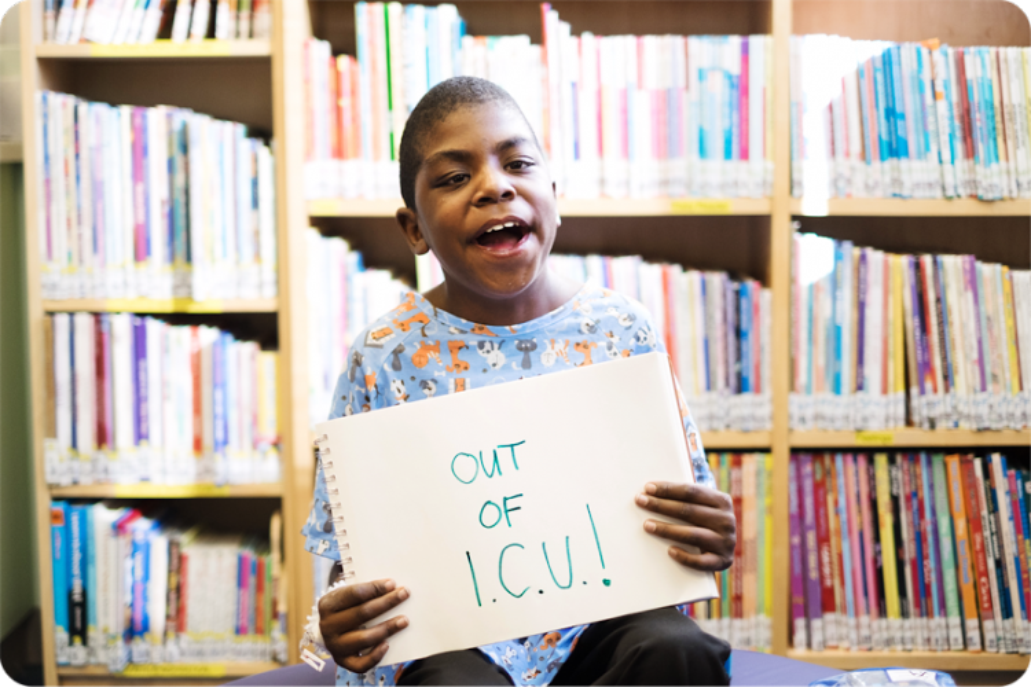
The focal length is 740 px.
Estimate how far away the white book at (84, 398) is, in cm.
162.9
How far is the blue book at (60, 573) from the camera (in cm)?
165.2
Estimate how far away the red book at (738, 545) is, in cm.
164.7
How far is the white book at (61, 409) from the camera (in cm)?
162.6
